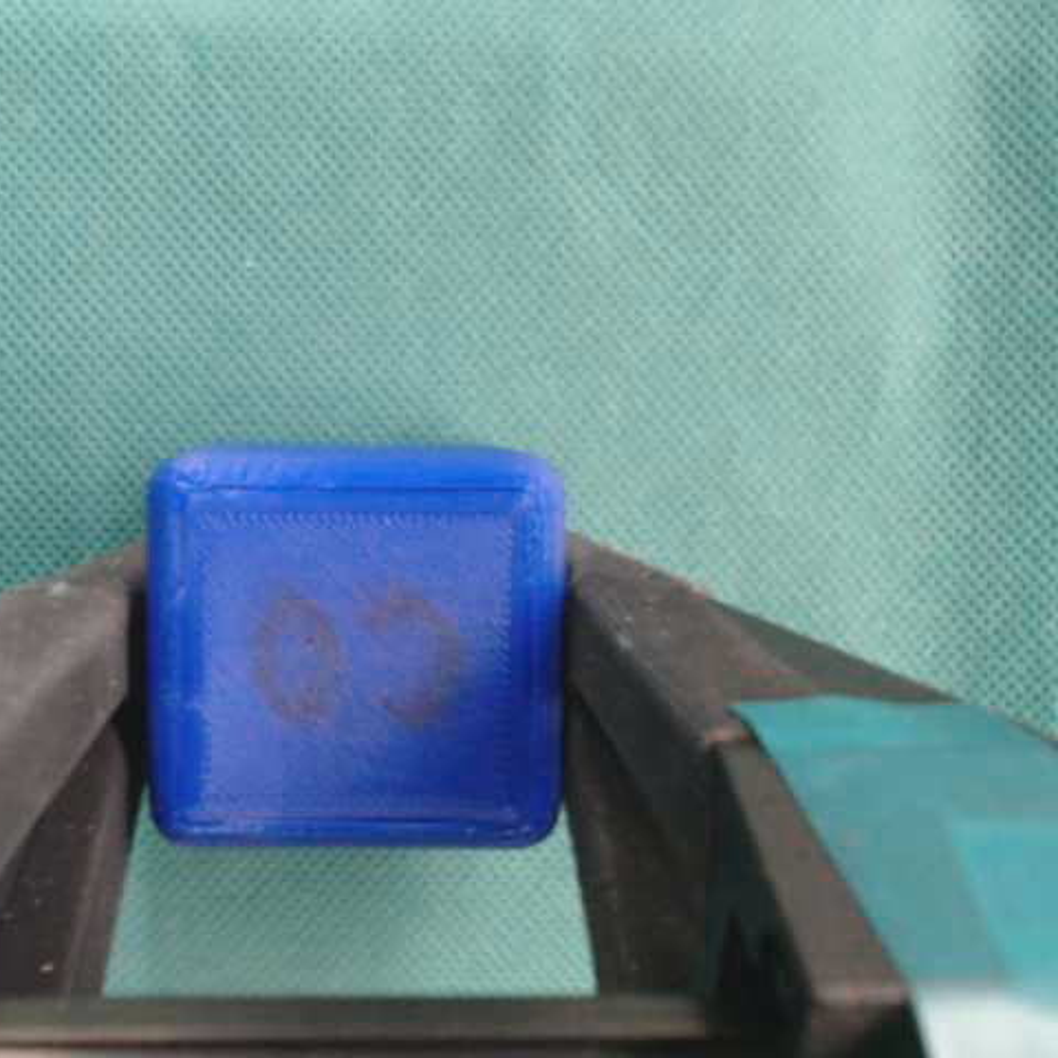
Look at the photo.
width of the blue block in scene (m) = 0.04
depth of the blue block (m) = 0.13
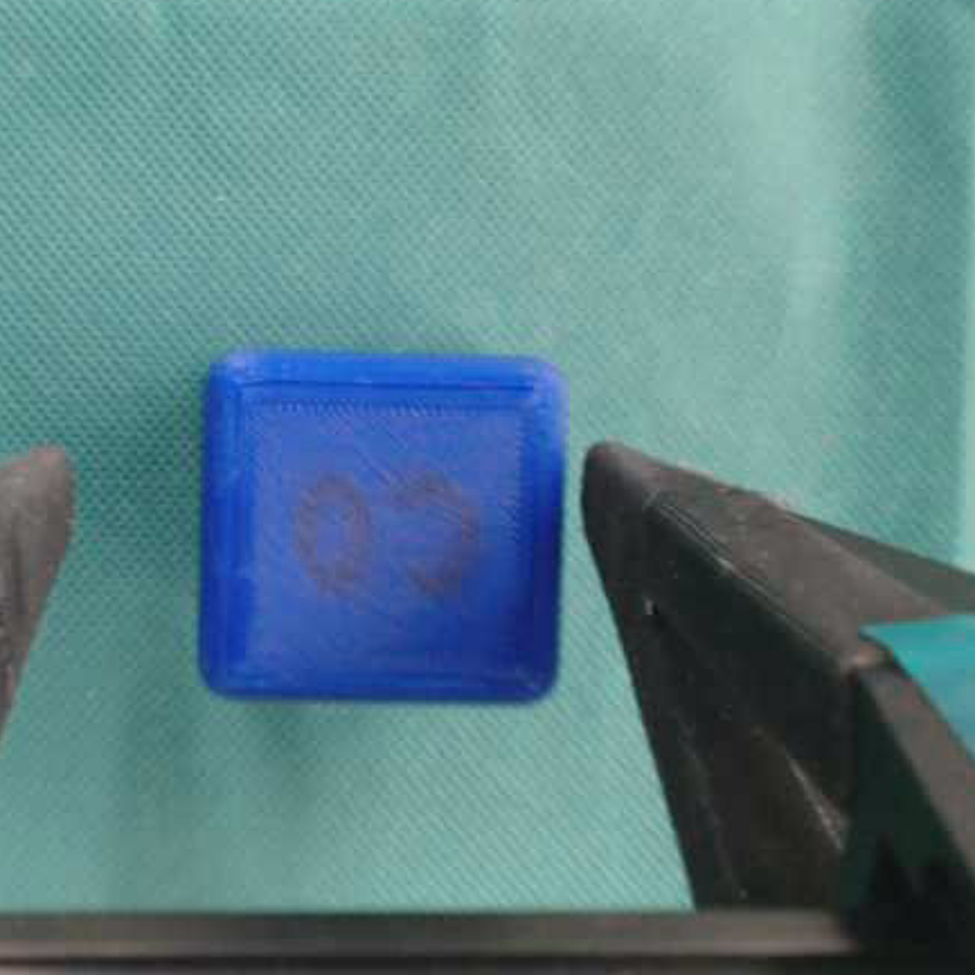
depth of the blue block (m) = 0.15
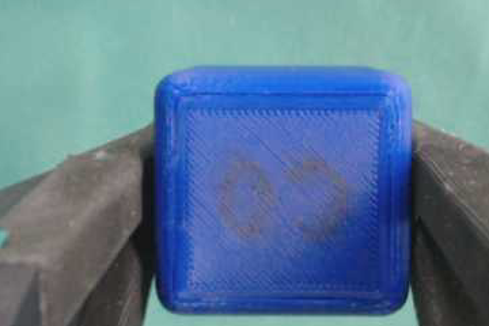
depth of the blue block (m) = 0.13
